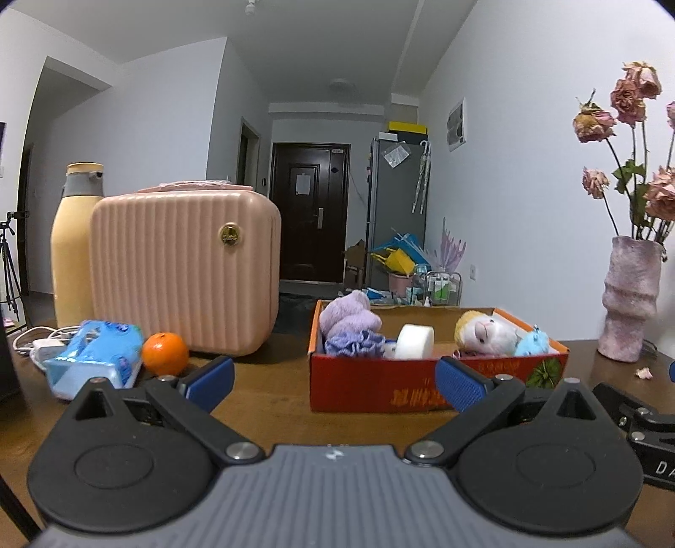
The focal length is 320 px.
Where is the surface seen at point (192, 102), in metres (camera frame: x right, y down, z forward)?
(-1.279, -1.604, 2.272)

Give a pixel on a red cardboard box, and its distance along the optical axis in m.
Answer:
(380, 390), 0.313 m

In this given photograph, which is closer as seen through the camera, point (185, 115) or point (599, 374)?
point (599, 374)

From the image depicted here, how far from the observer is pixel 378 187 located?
113.40 inches

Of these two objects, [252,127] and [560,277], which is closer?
[560,277]

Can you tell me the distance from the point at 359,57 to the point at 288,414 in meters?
3.387

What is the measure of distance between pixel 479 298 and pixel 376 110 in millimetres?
3487

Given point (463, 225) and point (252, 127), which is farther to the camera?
point (252, 127)

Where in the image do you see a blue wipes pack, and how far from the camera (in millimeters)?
(95,358), 257 millimeters

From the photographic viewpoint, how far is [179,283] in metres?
0.395

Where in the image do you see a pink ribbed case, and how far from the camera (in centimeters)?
(182, 274), 39.3 centimeters

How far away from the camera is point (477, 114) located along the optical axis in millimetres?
1636

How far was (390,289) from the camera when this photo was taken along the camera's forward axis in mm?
2838

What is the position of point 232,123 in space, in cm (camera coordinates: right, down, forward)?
(-105.3, -161.3, 280.9)

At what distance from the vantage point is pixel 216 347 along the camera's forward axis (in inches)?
16.31

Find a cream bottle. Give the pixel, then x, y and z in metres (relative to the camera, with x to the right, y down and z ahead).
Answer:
(74, 249), at (-0.446, -0.056, 0.399)

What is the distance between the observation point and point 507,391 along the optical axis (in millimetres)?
83

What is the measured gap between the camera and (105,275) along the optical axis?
1.276ft

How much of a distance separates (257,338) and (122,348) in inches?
7.26

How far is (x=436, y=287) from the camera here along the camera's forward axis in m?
1.906

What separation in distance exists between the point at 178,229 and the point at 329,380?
27.6cm

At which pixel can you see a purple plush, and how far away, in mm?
(349,321), 361 mm

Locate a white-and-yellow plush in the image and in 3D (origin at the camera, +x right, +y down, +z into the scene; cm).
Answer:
(485,333), at (18.0, 6.2, 34.7)
